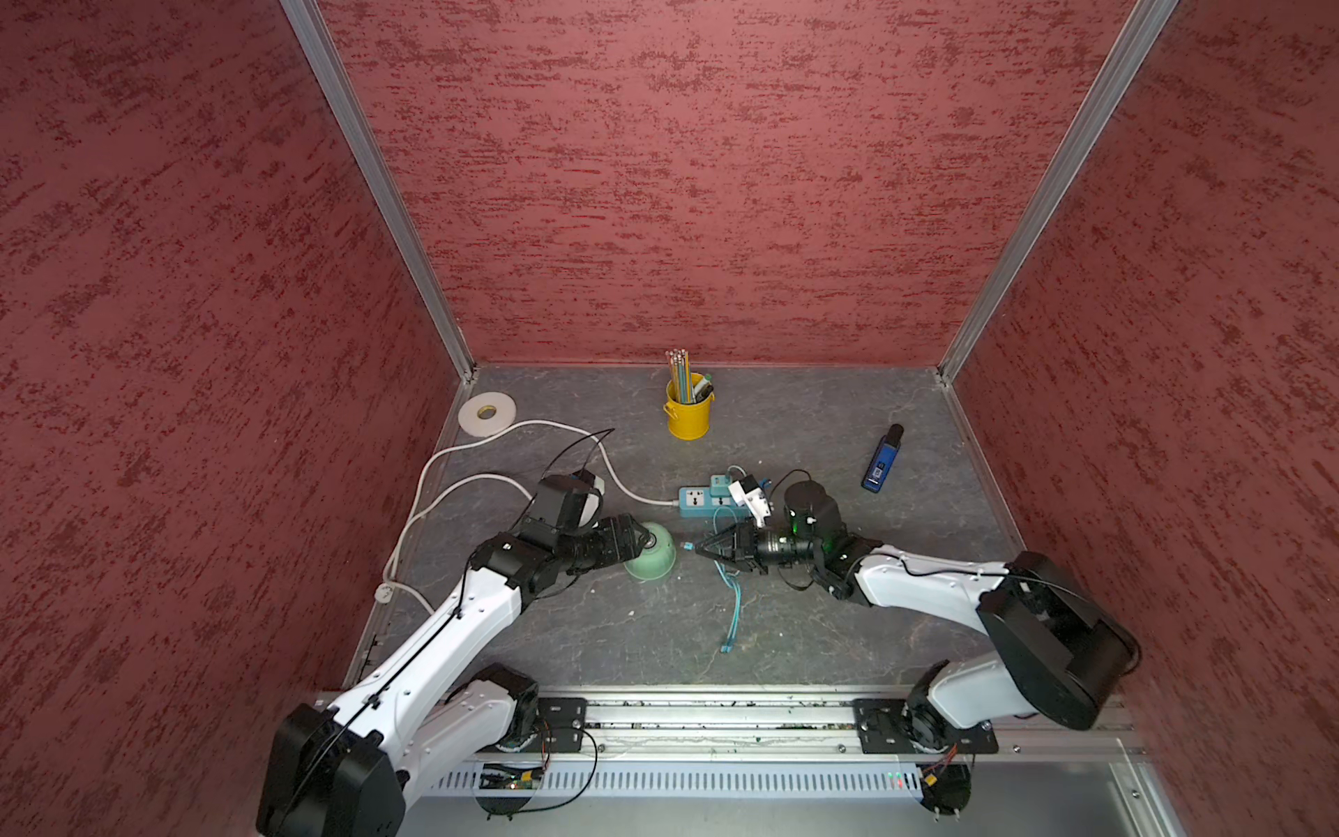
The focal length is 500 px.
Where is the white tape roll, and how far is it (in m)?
(480, 419), 1.125 m
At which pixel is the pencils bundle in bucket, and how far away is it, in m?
(681, 395), 1.042 m
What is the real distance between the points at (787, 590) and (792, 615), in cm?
4.3
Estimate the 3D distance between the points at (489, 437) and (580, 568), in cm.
50.5
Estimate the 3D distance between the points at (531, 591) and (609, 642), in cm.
31.9
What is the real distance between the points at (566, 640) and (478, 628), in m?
0.369
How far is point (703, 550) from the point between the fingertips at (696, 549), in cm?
1.5
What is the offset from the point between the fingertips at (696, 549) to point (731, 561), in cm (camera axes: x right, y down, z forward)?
5.2, 0.5, -4.8
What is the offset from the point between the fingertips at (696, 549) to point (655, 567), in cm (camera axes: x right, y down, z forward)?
-6.5, 3.4, 1.9
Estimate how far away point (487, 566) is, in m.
0.558
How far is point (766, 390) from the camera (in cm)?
118.8
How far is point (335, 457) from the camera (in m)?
0.806
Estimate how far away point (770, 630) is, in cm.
84.8
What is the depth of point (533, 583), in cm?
57.0
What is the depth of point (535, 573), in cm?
57.0
